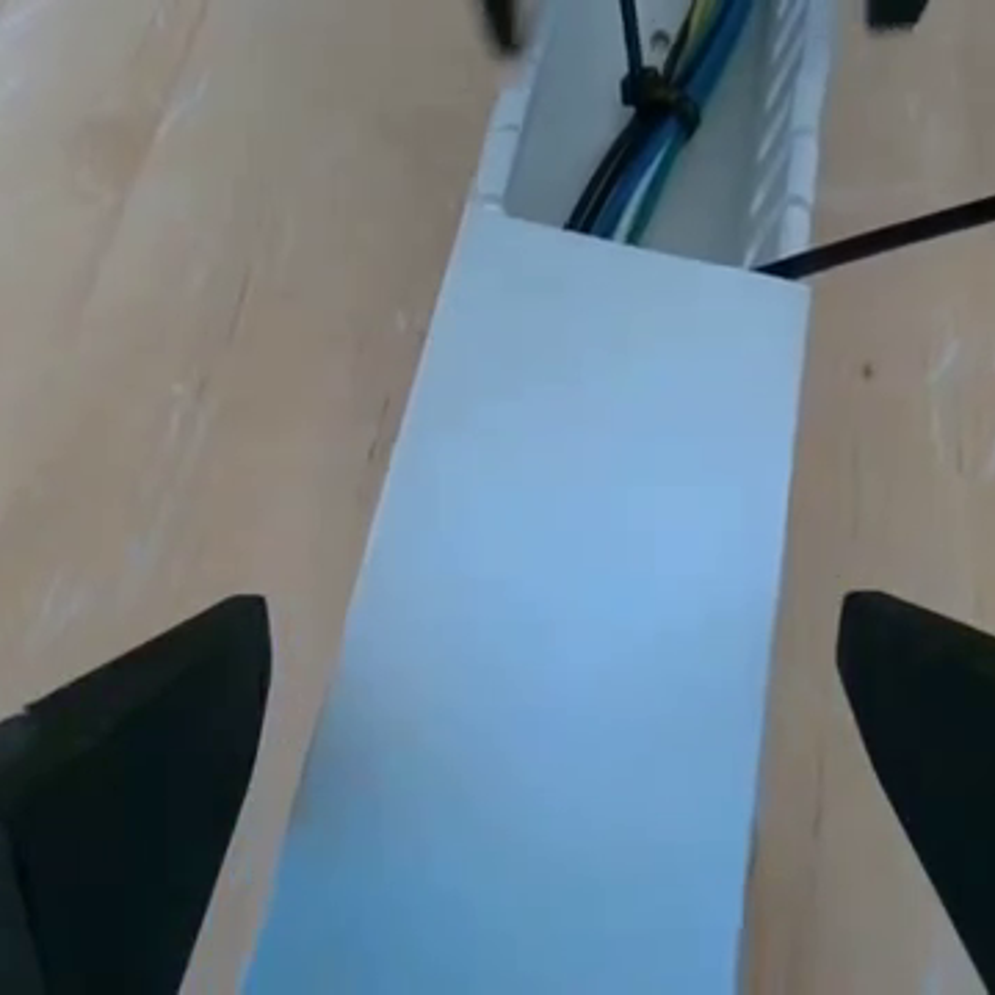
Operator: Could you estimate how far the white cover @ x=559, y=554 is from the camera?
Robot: Roughly 10.5 cm
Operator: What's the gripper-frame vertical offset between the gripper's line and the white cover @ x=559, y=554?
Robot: 1.3 cm up
